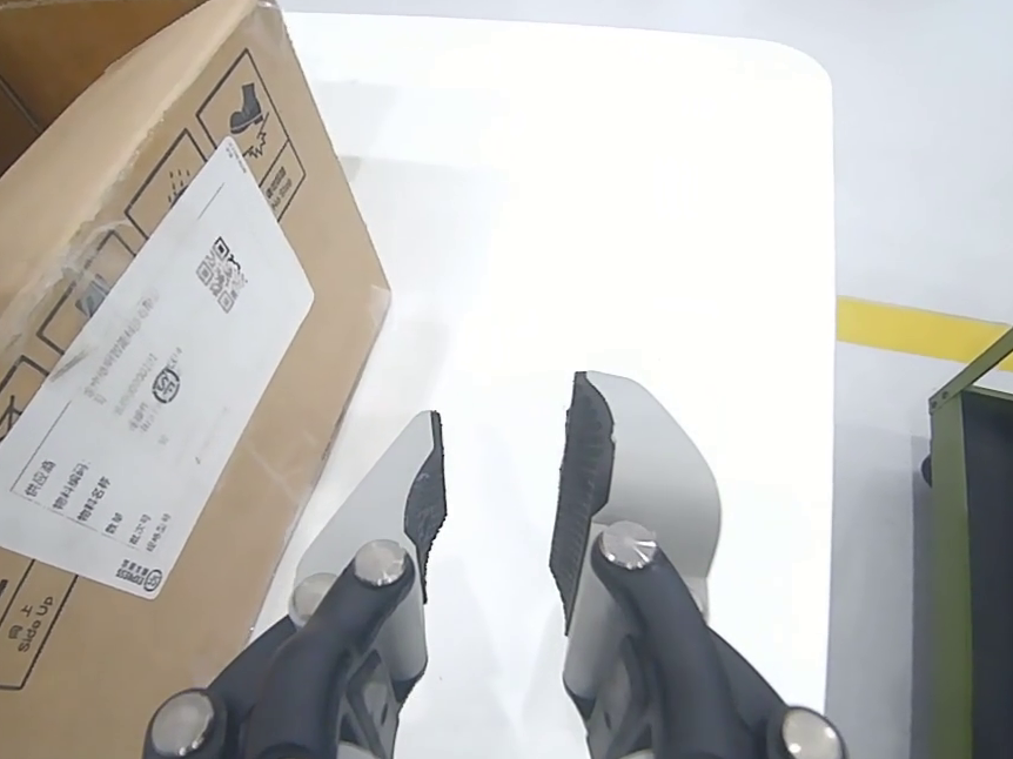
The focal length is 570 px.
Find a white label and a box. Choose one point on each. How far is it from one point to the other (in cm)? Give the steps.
White label: at (113, 459), depth ≈ 16.2 cm
Box: at (108, 365), depth ≈ 15.4 cm
Offset in the image plane ≈ 2.7 cm
Depth offset = 16.2 - 15.4 = 0.8 cm
Total distance = √(offset in the image plane² + depth offset²) = √(2.7² + 0.8²) = 2.8 cm
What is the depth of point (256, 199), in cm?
19.8
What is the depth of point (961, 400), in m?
0.767
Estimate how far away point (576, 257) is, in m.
0.319
